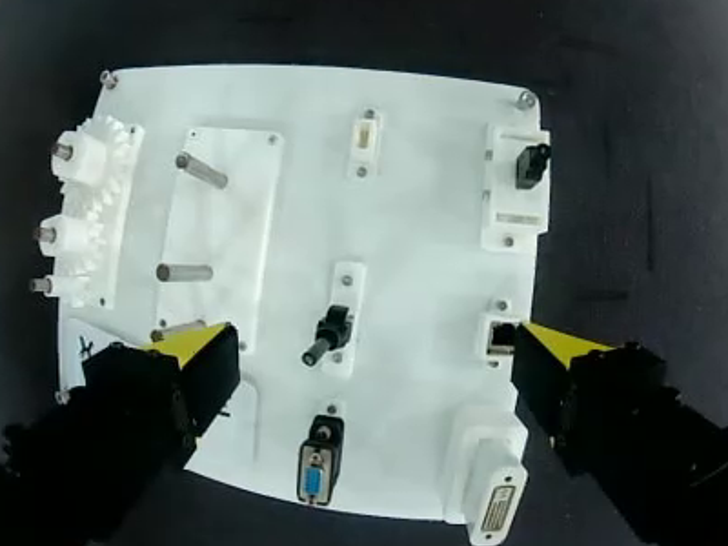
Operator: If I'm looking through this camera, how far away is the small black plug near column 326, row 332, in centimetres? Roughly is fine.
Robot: 15 cm.
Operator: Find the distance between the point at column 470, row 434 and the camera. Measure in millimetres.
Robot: It's about 163 mm away.
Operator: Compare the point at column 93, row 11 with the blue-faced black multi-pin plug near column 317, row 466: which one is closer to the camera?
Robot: The blue-faced black multi-pin plug near column 317, row 466 is nearer.
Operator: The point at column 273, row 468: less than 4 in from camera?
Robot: Nope
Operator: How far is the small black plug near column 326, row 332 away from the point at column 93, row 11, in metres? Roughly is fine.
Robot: Close to 0.34 m.
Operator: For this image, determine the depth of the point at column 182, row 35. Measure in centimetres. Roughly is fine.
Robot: The depth is 21 cm.
